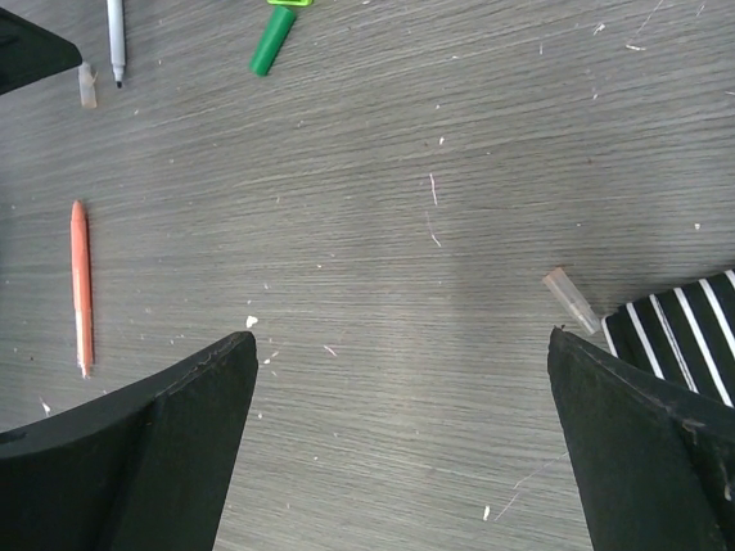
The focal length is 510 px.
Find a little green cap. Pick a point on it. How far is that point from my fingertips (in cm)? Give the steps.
Where the fingertips would meet: pixel (396, 338), depth ≈ 14.9 cm
Little green cap: pixel (280, 21), depth ≈ 29.1 cm
Forward = object depth - fingertip depth = 29.1 - 14.9 = 14.2 cm
Right of the fingertips ≈ -7.0 cm
Down from the fingertips ≈ -16.7 cm
Straight-line distance = √(forward² + right² + down²) = √(14.2² + (-7.0)² + (-16.7)²) = 23.0 cm
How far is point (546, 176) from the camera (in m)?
0.236
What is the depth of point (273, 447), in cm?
33.0
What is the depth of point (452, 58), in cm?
25.3
